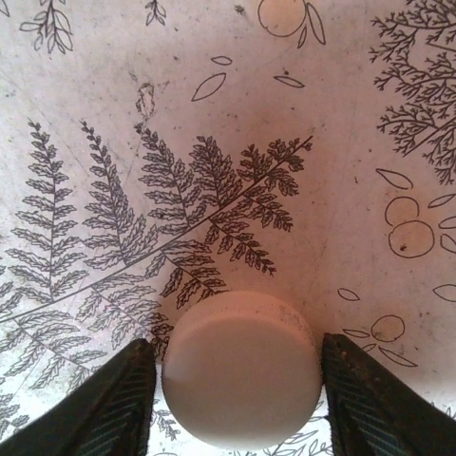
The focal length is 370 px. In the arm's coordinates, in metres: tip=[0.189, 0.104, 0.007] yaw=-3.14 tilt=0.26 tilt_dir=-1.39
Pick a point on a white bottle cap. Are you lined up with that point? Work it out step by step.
White bottle cap: pixel (240, 375)
Where the gripper would land: (239, 355)
Gap right in the image ≈ 0.000 m
Gap up in the image ≈ 0.000 m
Image right, in the arm's axes = (cos(yaw), sin(yaw)) = (cos(-3.14), sin(-3.14)) = (-1.000, -0.002)
Image up, in the arm's axes = (-sin(yaw), cos(yaw)) = (0.002, -1.000)
Move = gap right × image right + gap up × image up = 0.000 × (-1.000, -0.002) + 0.000 × (0.002, -1.000) = (0.000, 0.000) m
Goal = tip + move = (0.189, 0.104) + (0.000, 0.000) = (0.189, 0.104) m
Length of the move = √(0.000² + 0.000²) = 0.000 m
Lined up (within 0.02 m)? 0.000 < 0.02, so yes
